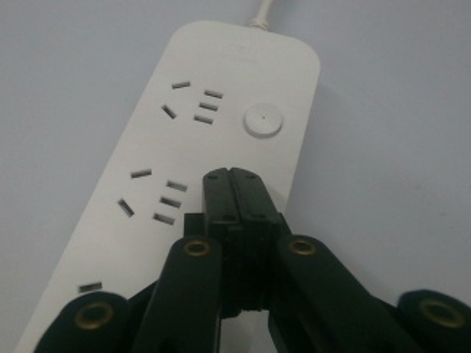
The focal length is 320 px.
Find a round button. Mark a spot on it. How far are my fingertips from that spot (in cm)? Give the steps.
Where the fingertips would meet: at (219, 195), depth ≈ 11.2 cm
Round button: at (262, 122), depth ≈ 12.1 cm
Forward = object depth - fingertip depth = 12.1 - 11.2 = 0.9 cm
Right of the fingertips ≈ 1.7 cm
Down from the fingertips ≈ -2.7 cm
Distance = √(forward² + right² + down²) = √(0.9² + 1.7² + (-2.7)²) = 3.3 cm
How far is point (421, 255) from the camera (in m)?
0.130
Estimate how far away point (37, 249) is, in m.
0.140
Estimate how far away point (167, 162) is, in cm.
11.9
